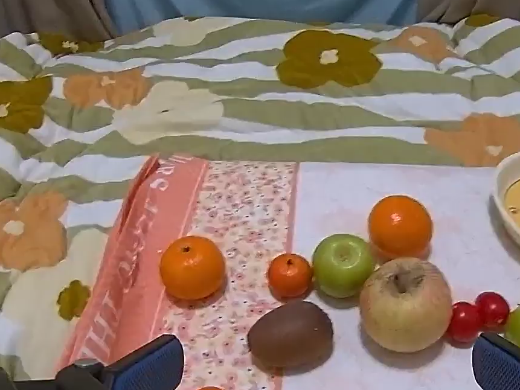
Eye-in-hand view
Say how far the kiwi at [296, 335] is from the cream bowl at [517, 166]. (in centimetres) Leave out the unit.
33.8
With the gripper opened to 5 cm, will the kiwi at [296, 335] fit between the fingers? Answer yes or no.
no
Could you estimate how far the kiwi at [296, 335] is from the camera? (in centimetres) Leave out the unit.
33.1
